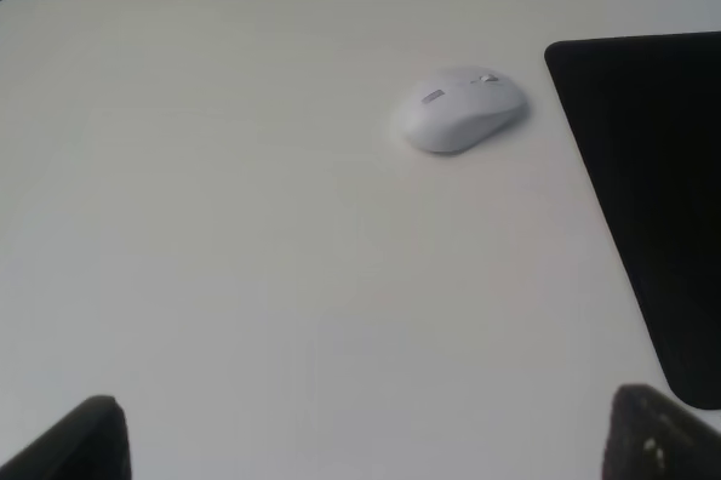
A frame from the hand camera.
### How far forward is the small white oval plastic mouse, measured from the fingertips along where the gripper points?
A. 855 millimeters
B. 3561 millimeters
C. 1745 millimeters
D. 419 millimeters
D

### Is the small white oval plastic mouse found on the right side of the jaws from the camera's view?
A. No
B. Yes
B

